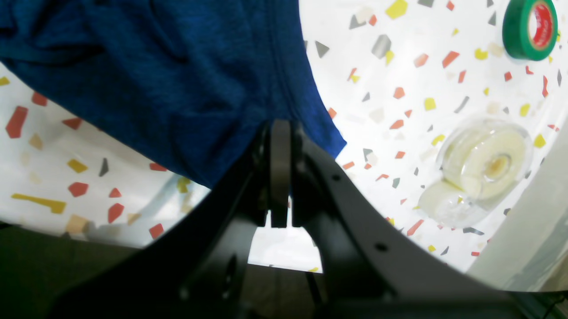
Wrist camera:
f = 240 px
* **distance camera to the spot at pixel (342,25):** 15.0cm
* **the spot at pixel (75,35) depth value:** 11.5cm
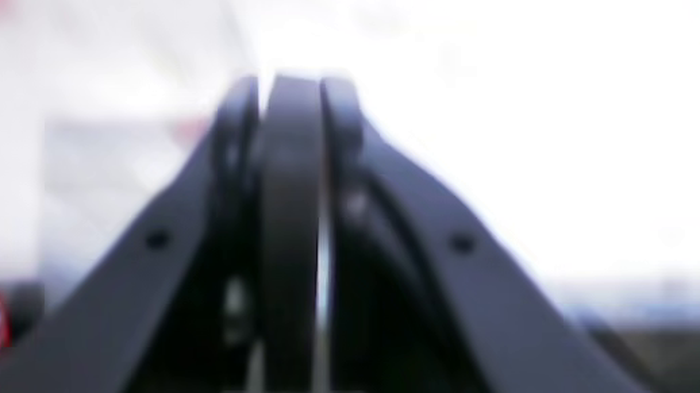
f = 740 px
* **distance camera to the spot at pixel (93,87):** 14.6cm
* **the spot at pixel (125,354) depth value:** 6.7cm
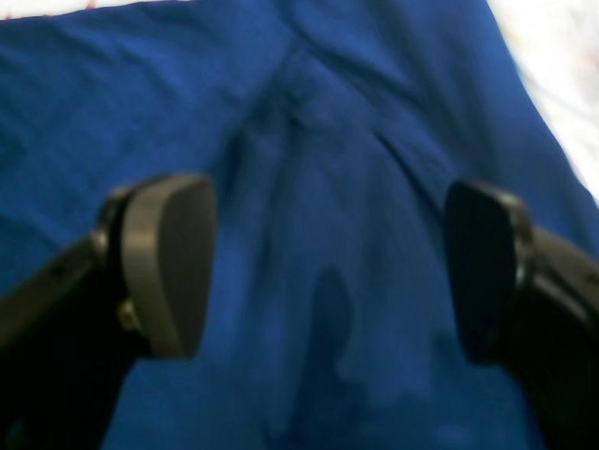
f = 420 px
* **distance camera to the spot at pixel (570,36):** 19.2cm
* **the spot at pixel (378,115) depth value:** 21.8cm
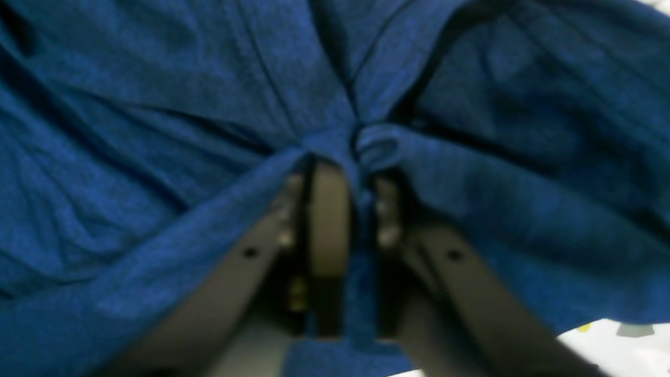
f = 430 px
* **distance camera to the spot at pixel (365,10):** 11.5cm
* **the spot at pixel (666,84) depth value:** 9.8cm
